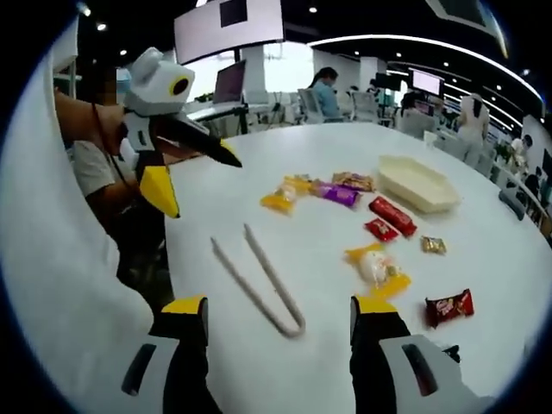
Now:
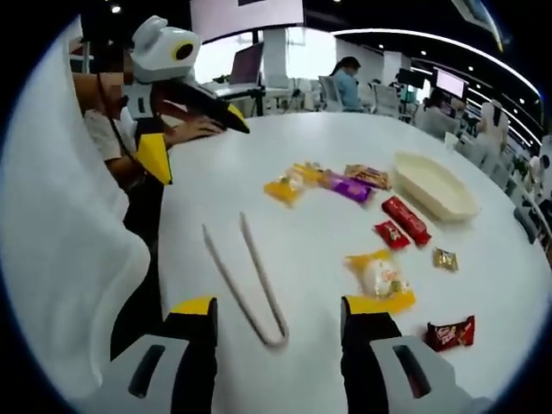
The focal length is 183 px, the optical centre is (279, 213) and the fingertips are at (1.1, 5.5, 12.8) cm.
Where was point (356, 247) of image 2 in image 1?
[350, 243]
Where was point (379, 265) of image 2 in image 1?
[372, 255]
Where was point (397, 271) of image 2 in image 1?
[389, 258]
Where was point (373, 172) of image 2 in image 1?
[358, 178]
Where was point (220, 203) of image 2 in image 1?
[222, 218]
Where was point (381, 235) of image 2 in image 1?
[371, 231]
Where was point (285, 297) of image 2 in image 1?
[295, 290]
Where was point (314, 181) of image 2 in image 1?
[305, 191]
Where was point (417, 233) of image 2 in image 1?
[403, 225]
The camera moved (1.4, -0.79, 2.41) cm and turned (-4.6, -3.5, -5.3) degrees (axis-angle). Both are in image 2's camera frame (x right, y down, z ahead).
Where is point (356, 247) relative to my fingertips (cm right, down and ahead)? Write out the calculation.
Match in image 1: (350, 243)
Lens distortion: too large to triangulate
Depth by eye ≈ 18.3 cm
Right of the camera ≈ 8.3 cm
Down from the camera ≈ 3.7 cm
From the fingertips = (right, down, depth) - fingertips = (8.3, 3.7, 18.3) - (1.1, 5.5, 12.8) = (7.2, -1.8, 5.5) cm
Between the fingers? no
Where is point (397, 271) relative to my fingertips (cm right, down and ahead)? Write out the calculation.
Match in image 1: (389, 258)
Lens distortion: too large to triangulate
Depth by eye ≈ 13.8 cm
Right of the camera ≈ 10.9 cm
Down from the camera ≈ 5.3 cm
From the fingertips = (right, down, depth) - fingertips = (10.9, 5.3, 13.8) - (1.1, 5.5, 12.8) = (9.8, -0.2, 1.0) cm
Between the fingers? no
